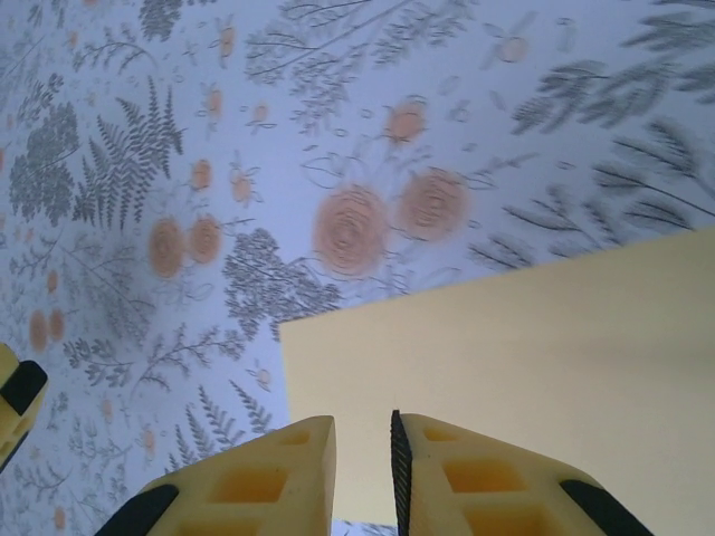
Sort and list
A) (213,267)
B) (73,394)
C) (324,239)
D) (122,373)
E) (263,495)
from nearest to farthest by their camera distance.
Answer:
1. (263,495)
2. (324,239)
3. (213,267)
4. (122,373)
5. (73,394)

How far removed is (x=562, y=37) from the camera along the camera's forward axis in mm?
150

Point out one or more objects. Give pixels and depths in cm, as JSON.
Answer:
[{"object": "paper", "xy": [525, 357], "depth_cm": 15.6}]

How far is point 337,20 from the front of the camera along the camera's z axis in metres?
0.205

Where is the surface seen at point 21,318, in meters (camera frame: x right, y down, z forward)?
(-0.331, 0.050, 0.421)

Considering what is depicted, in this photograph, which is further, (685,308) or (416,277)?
(416,277)

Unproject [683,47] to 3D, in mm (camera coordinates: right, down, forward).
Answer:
(98, -67, 131)

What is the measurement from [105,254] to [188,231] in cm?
10.5

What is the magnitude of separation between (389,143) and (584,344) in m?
0.110

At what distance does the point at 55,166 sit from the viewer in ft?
1.249

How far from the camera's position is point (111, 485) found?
32.1 cm

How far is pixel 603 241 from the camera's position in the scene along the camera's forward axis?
143 millimetres

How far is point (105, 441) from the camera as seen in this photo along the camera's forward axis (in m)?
0.327

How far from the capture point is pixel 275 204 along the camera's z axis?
0.746ft

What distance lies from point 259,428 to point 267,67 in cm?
19.3

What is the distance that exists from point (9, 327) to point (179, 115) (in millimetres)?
330

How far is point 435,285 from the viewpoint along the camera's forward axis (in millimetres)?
177

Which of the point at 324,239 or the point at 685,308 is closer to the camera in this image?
the point at 685,308
